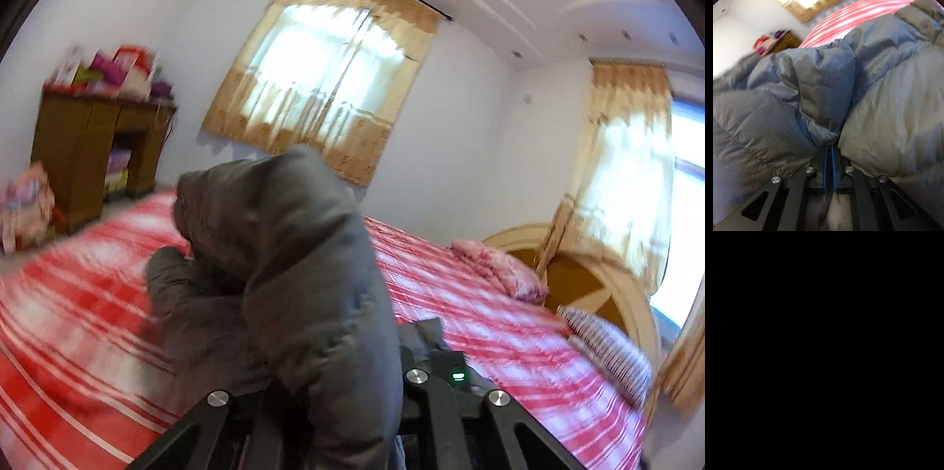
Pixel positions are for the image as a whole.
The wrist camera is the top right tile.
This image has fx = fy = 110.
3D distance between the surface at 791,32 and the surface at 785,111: 2.42 m
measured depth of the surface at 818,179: 0.06 m
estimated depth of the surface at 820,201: 0.06 m
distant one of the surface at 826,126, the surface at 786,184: the surface at 826,126
